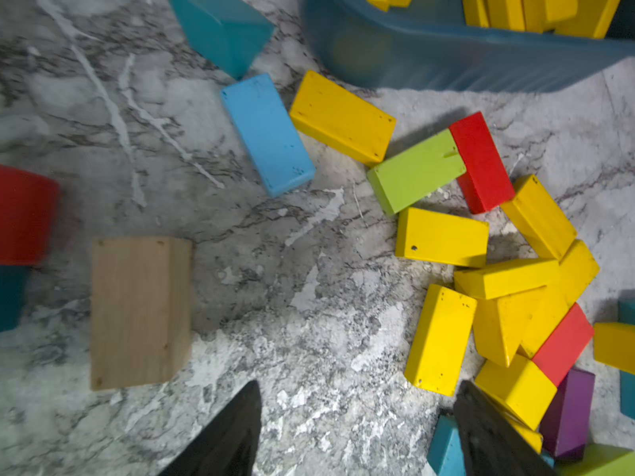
From one end to the other, the lime-green block at pixel <405, 177> is roughly 6.1 cm.
From the camera's viewpoint, the closer of the blue bin at pixel <416, 48> and the red block at pixel <485, 182> is the blue bin.
From where the picture was taken, the yellow block at pixel <439, 344> is about 16.3 cm away.
The width of the yellow block at pixel <439, 344> is 3.3 cm.
The vector from the lime-green block at pixel <405, 177> to the blue bin at pixel <416, 48> has a length of 6.1 cm.
The lime-green block at pixel <405, 177> appears at a camera distance of 16.1 cm.
